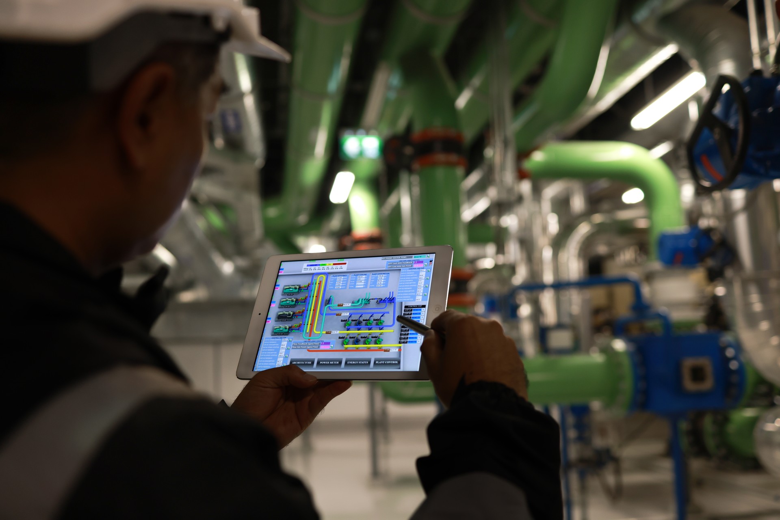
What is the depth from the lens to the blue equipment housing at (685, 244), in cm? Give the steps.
Opposite edges: (657, 246), (713, 246)
Actual size across the line of sight ≈ 32.1 cm
Size in pixels = 713 - 657 = 56 px
Focal length ≈ 590 px
Distance from the camera = focal length * actual size / size in pixels = 590 * 32.1 / 56 = 338.2 cm
